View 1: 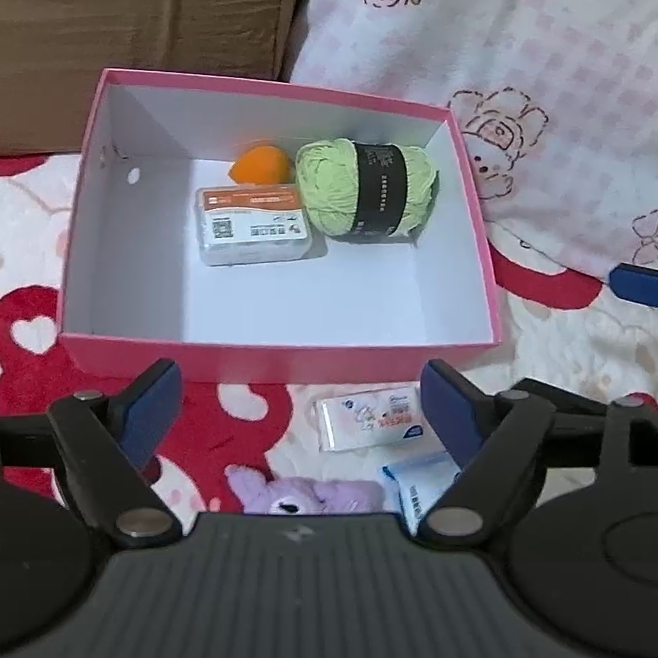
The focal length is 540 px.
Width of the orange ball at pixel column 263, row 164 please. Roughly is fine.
48 mm.
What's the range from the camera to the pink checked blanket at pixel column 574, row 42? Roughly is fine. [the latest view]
344 mm.
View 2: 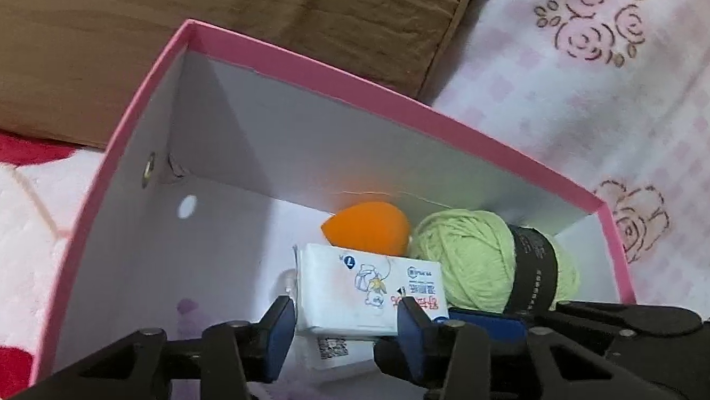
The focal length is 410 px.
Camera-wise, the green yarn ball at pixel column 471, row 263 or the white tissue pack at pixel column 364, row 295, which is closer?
The white tissue pack.
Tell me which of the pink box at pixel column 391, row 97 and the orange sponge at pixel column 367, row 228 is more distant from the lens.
The orange sponge.
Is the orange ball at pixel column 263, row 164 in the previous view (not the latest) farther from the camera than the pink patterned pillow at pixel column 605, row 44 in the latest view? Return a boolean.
True
